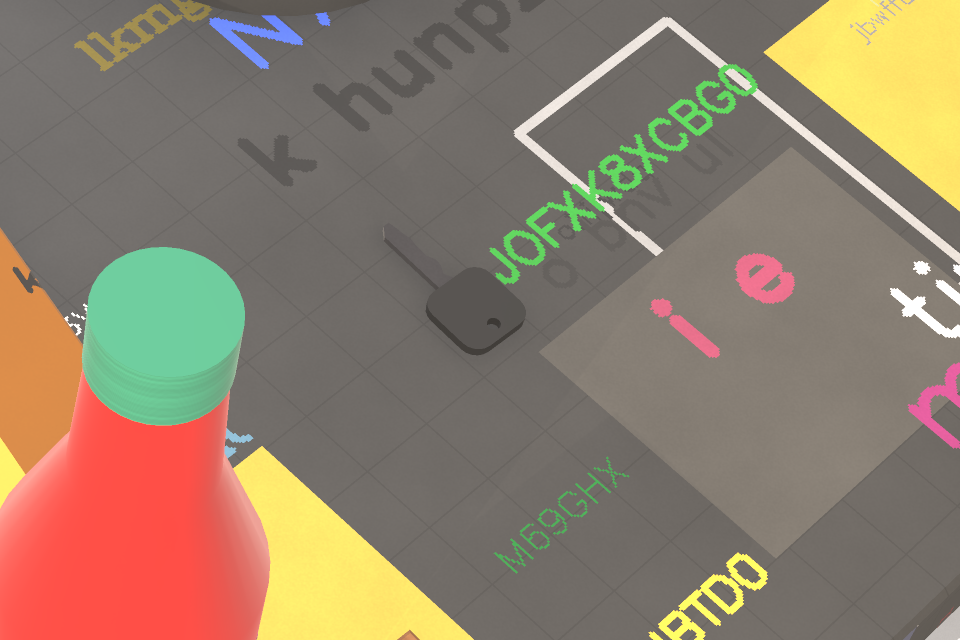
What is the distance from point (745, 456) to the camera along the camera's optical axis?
0.904 meters

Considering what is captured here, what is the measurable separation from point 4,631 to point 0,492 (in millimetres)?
107

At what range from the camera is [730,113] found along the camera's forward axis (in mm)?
974

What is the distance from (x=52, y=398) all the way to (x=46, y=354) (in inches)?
0.52

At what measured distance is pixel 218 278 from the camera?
626mm

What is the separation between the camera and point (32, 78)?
3.080 feet

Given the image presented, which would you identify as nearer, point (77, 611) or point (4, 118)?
point (77, 611)

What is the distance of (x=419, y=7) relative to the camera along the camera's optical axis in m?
0.977

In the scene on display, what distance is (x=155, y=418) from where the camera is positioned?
0.624 metres

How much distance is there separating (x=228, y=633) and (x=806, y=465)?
0.870 ft

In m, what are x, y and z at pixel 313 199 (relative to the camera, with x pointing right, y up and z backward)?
(-0.047, 0.034, -0.930)

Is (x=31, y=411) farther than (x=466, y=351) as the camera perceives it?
No

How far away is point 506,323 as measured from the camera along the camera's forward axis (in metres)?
0.913

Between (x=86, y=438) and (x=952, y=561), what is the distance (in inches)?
13.02

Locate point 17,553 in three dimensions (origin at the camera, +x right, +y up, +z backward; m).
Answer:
(-0.096, -0.048, -0.677)

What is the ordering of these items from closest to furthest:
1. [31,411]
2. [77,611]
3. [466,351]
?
[77,611] → [31,411] → [466,351]

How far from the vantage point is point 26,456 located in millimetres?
798
